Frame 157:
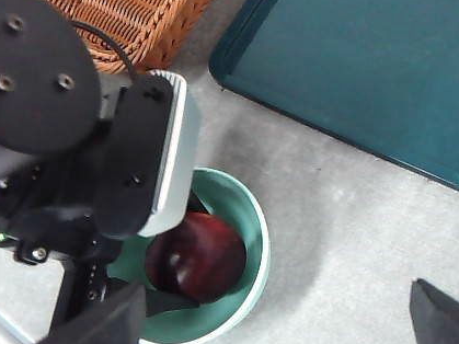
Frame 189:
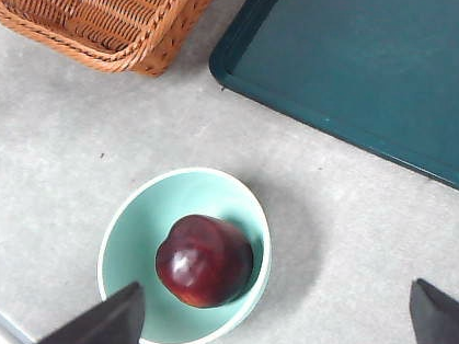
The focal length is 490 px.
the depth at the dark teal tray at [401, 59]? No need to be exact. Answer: Around 38cm
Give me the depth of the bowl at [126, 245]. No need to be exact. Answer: Around 35cm
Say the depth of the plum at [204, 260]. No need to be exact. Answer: Around 31cm
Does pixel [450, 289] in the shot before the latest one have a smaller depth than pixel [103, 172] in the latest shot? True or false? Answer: True
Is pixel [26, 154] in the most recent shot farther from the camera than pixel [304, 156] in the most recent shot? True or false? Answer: True
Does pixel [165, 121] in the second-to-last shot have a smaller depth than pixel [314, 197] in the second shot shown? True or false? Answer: True
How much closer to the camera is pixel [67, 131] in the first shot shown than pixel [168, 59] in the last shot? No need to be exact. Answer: 29cm
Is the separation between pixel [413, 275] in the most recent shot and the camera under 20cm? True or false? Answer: False
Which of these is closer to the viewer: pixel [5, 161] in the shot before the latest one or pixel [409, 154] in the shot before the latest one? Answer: Pixel [5, 161] in the shot before the latest one
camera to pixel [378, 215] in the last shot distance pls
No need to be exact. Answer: Around 34cm
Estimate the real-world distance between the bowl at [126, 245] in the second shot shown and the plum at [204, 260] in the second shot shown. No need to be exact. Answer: Around 7cm
